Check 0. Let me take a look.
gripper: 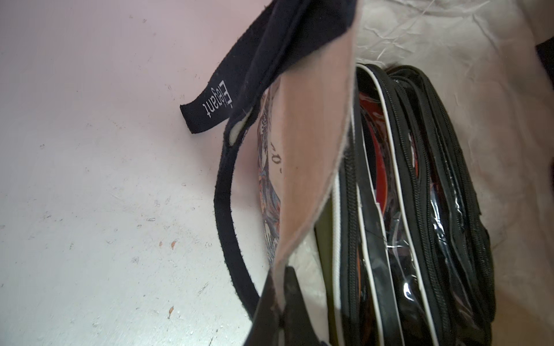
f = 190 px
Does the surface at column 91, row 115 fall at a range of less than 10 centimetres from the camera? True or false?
False
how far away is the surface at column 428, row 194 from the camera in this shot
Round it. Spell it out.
Sixteen centimetres
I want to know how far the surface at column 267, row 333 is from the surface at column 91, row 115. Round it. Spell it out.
Twenty-six centimetres
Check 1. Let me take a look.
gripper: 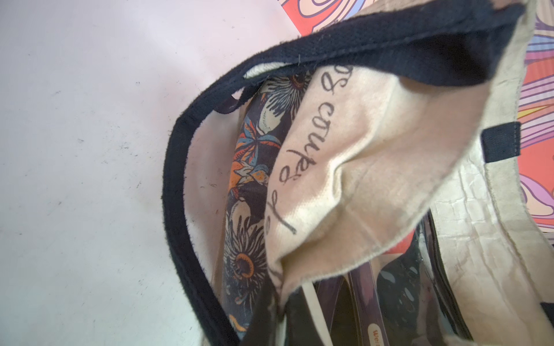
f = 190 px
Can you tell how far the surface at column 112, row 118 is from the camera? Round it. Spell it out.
Sixteen centimetres
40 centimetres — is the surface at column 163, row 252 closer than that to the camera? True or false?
True
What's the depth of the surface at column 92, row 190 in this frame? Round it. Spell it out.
Fourteen centimetres
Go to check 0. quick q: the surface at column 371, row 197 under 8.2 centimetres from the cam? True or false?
False
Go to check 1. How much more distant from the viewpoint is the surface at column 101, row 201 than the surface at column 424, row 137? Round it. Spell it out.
Seven centimetres
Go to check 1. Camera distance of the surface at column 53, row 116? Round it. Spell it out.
Fourteen centimetres
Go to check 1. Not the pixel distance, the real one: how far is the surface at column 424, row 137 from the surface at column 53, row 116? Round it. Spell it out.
Twenty-three centimetres
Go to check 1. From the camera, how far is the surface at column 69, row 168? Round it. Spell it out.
Fourteen centimetres
